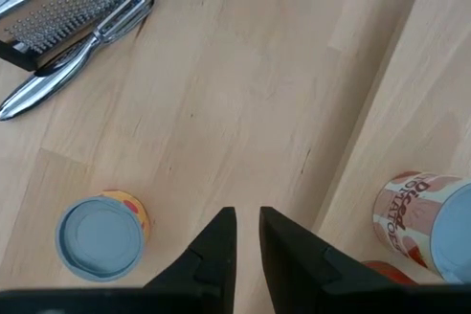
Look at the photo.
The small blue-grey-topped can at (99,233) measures 6.3 centimetres across.
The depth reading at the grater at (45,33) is 20.9 centimetres.
